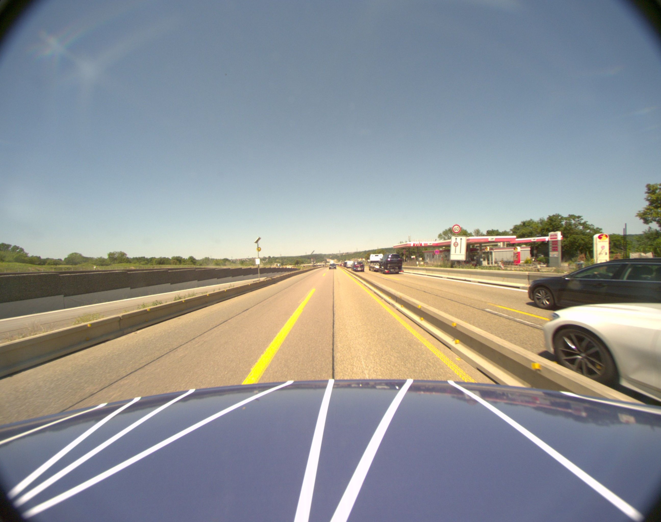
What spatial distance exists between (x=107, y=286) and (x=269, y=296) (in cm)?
4228

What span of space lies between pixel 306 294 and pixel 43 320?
26487mm

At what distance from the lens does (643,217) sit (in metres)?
21.5

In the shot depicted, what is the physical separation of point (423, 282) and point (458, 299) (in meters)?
7.78

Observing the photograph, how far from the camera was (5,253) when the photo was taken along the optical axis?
7860 centimetres

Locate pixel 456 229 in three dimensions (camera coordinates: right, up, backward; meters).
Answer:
(10.17, 2.78, -18.92)

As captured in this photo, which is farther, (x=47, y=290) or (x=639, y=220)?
(x=47, y=290)

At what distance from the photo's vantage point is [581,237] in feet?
171

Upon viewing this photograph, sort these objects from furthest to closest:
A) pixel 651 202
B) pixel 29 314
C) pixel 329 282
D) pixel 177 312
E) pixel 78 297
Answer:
pixel 78 297
pixel 29 314
pixel 651 202
pixel 329 282
pixel 177 312

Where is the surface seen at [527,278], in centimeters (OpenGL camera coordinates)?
(912, -69, -1084)

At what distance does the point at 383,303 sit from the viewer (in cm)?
874

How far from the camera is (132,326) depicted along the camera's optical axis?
606cm

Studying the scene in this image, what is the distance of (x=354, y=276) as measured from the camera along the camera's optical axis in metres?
23.0

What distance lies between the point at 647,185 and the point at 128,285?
69.6 m

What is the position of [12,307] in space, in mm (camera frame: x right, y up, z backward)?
(-36527, -5047, -26586)

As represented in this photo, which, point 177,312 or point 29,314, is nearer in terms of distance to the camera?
point 177,312

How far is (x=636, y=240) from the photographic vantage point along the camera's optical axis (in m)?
46.9

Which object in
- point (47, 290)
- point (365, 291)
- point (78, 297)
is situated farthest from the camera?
point (78, 297)

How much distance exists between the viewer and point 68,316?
22505mm

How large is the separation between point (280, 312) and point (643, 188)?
1381 inches

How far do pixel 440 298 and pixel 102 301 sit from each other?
161ft

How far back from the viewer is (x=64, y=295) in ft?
104

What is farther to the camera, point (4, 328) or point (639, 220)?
point (639, 220)
